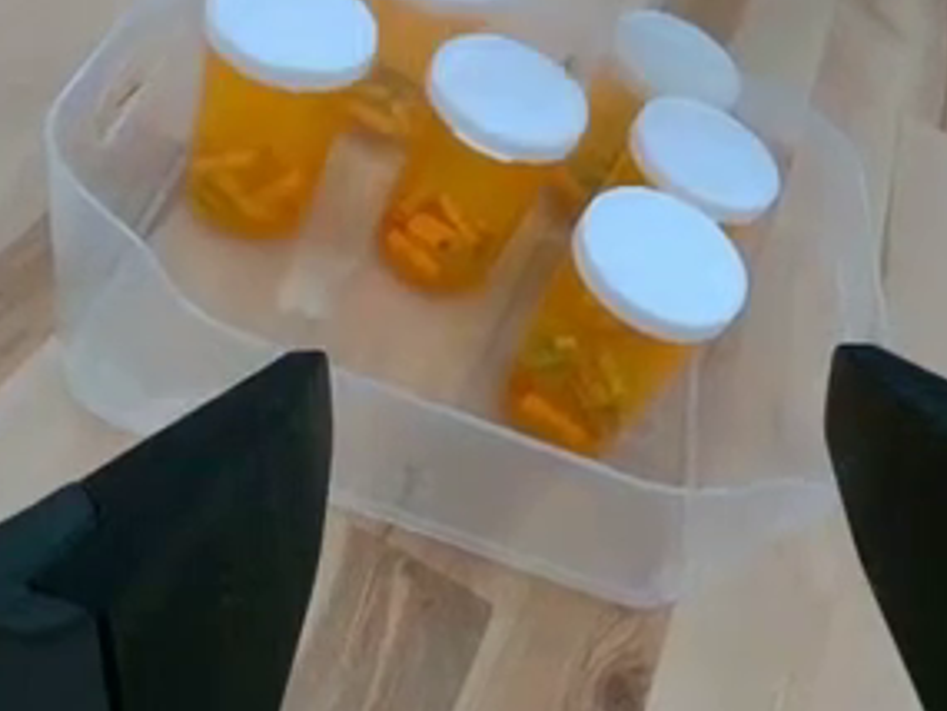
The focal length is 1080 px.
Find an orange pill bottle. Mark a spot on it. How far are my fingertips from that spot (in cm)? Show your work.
Where the fingertips would meet: at (593, 397), depth ≈ 11.0 cm
Orange pill bottle: at (290, 28), depth ≈ 27.4 cm
Ahead = object depth - fingertip depth = 27.4 - 11.0 = 16.4 cm
Right of the fingertips ≈ -6.2 cm
Down from the fingertips ≈ -6.5 cm
Straight-line distance = sqrt(ahead^2 + right^2 + down^2) = sqrt(16.4^2 + (-6.2)^2 + (-6.5)^2) = 18.7 cm
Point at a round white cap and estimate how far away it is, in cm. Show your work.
Pixel: (510, 101)
Opposite edges: (434, 64), (579, 137)
Apparent size = sqrt((579 - 434)^2 + (137 - 64)^2) = 162 px
Actual size ≈ 4.3 cm
Distance from the camera = focal length * actual size / apparent size = 1080 * 4.3 / 162 = 28.7 cm
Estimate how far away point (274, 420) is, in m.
0.09
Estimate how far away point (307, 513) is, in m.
0.10
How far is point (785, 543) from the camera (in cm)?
30.7
